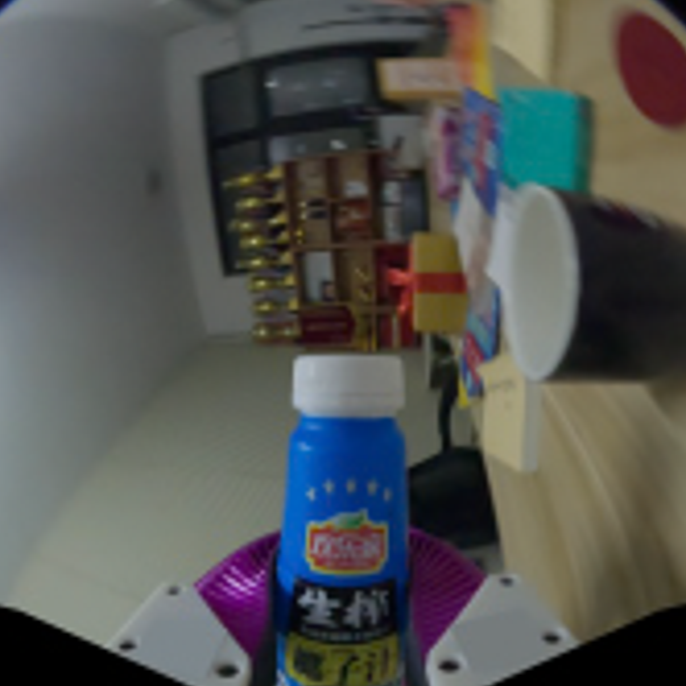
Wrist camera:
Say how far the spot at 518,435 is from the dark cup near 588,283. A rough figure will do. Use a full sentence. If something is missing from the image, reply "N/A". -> Measured point to point, the spot at 518,435 and the dark cup near 588,283 are 1 foot apart.
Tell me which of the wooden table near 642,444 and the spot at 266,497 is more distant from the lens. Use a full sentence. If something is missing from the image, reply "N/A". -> Between the wooden table near 642,444 and the spot at 266,497, the greater distance from the camera belongs to the spot at 266,497.
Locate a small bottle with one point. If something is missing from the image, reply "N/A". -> 345,526
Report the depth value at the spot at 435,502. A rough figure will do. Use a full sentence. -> The spot at 435,502 is at a depth of 4 feet.
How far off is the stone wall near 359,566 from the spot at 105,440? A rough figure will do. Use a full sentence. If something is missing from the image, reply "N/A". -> N/A
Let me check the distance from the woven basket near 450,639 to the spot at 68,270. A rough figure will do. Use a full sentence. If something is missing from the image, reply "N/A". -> N/A
